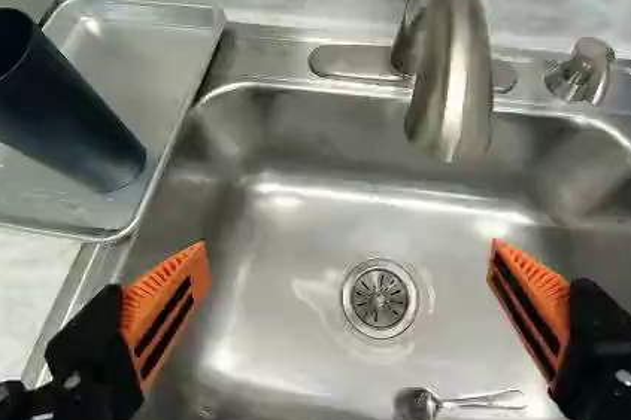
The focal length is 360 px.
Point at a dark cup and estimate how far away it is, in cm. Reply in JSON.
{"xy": [36, 103], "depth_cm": 25.9}
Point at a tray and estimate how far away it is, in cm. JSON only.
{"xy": [137, 54], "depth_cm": 47.3}
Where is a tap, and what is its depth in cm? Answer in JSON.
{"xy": [452, 75], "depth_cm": 19.7}
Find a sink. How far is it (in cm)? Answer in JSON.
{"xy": [279, 237], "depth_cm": 57.0}
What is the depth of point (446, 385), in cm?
48.1
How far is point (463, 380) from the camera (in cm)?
48.2
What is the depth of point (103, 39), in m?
0.491
